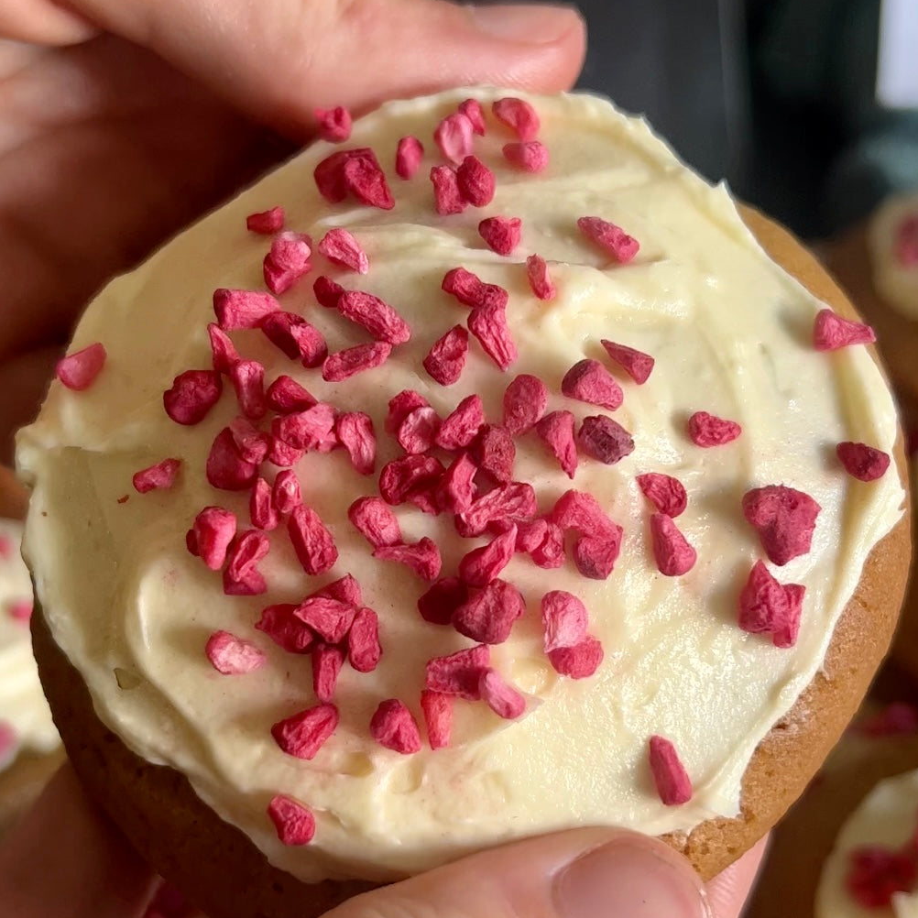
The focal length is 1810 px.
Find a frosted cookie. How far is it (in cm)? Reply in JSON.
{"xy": [456, 515], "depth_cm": 16.4}
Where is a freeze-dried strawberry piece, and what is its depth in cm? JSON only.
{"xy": [781, 520], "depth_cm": 16.8}
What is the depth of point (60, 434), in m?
0.180
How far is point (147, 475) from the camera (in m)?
0.171
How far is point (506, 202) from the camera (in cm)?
18.3
